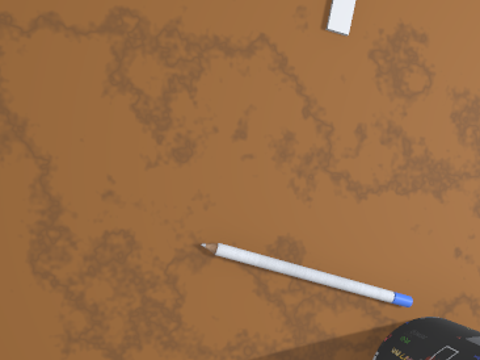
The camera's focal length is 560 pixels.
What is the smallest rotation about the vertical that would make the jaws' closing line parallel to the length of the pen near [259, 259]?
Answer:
14 degrees
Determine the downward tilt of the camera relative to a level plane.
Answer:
81 degrees
